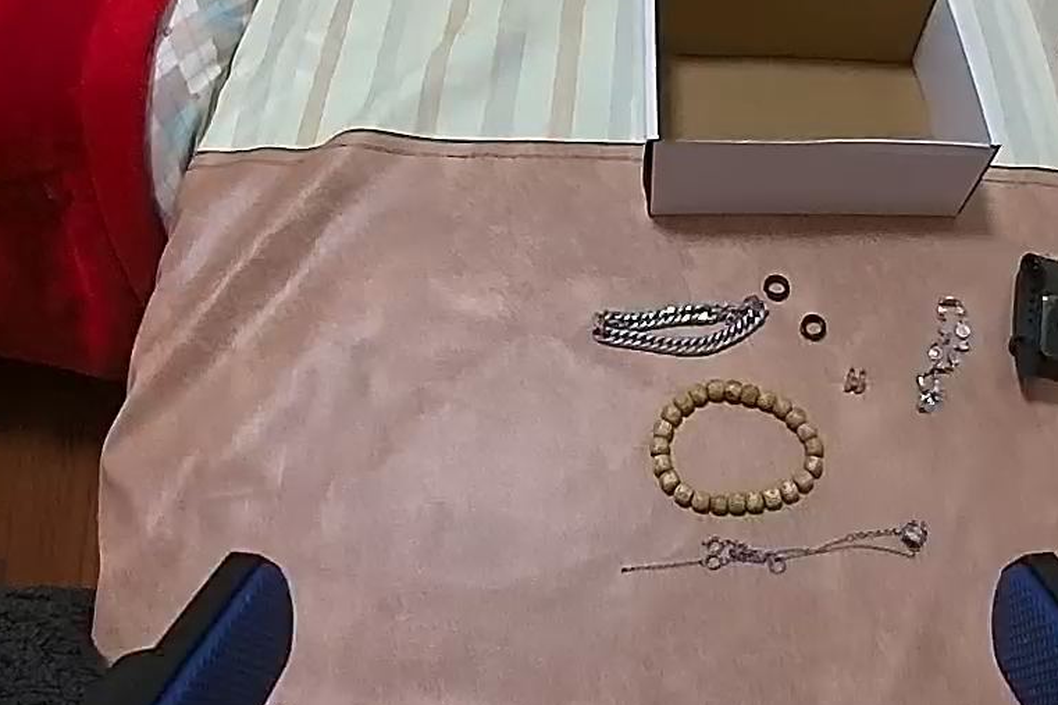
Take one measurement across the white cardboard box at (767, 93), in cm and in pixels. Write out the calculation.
Actual span ~ 19.8 cm
Endpoints: (649, 93), (978, 93)
Span in pixels = 978 - 649 = 329 px
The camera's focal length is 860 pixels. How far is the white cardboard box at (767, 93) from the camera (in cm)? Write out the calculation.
Depth = focal length * actual span / span in pixels = 860 * 19.8 / 329 = 51.8 cm
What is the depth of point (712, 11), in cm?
48.1
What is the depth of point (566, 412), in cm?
42.2
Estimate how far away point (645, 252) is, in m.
0.460
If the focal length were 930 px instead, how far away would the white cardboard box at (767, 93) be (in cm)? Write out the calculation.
Depth = focal length * actual span / span in pixels = 930 * 19.8 / 329 = 56.0 cm
